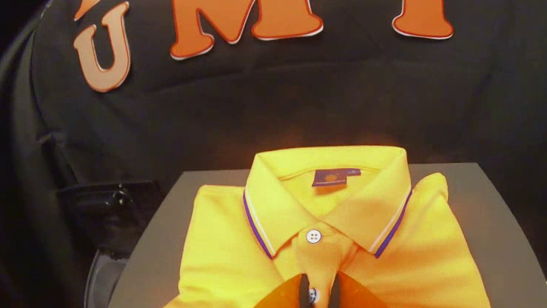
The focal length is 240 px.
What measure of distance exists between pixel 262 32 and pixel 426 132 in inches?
20.99

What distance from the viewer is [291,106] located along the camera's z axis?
0.607 m

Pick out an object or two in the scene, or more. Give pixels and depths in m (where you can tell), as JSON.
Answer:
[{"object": "striped collar", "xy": [325, 192]}, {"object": "neatly folded yellow polo shirt", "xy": [424, 278]}, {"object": "grey board", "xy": [495, 219], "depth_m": 0.153}]

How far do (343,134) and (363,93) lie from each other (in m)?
0.144

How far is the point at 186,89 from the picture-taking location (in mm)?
616

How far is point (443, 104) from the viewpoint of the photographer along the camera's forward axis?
0.509m

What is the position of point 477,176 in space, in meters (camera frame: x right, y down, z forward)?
(0.250, 0.026, 0.215)

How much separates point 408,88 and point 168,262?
0.627 m

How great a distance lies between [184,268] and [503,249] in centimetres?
28.9

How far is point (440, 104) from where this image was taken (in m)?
0.512

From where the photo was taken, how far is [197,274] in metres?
0.159

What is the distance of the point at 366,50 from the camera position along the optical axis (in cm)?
48.0

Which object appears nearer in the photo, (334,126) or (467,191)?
(467,191)

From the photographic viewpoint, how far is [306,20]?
1.501 ft

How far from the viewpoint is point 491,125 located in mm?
493

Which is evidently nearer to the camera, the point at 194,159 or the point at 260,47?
the point at 260,47

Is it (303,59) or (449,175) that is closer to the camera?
(449,175)

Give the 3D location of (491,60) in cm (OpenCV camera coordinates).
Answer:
(55.0, -32.3, 38.2)
